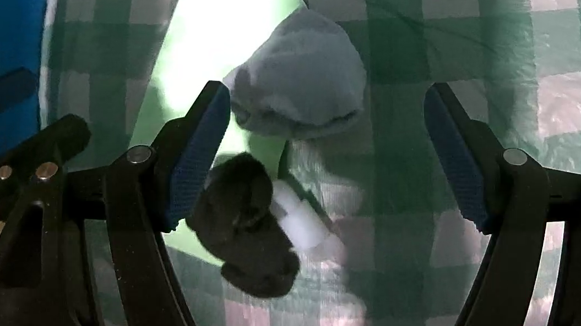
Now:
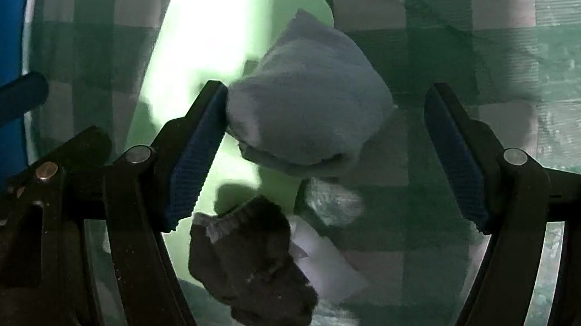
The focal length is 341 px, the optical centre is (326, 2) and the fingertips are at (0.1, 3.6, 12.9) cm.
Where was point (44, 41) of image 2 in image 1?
[65, 38]
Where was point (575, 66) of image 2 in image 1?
[519, 49]
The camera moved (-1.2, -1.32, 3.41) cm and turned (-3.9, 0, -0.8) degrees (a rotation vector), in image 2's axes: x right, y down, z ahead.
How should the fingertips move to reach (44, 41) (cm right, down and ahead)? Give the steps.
In image 1: (65, 38)
Lens distortion: too large to triangulate
Estimated depth ≈ 15.1 cm
Right of the camera ≈ -16.9 cm
Down from the camera ≈ 2.4 cm
From the fingertips = (right, down, depth) - fingertips = (-16.9, 2.4, 15.1) - (0.1, 3.6, 12.9) = (-17.0, -1.2, 2.2) cm
Between the fingers? no
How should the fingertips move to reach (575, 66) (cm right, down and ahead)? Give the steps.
In image 1: (519, 49)
Lens distortion: too large to triangulate
Estimated depth ≈ 11.8 cm
Right of the camera ≈ 10.9 cm
Down from the camera ≈ 2.8 cm
From the fingertips = (right, down, depth) - fingertips = (10.9, 2.8, 11.8) - (0.1, 3.6, 12.9) = (10.8, -0.8, -1.1) cm
Between the fingers? no
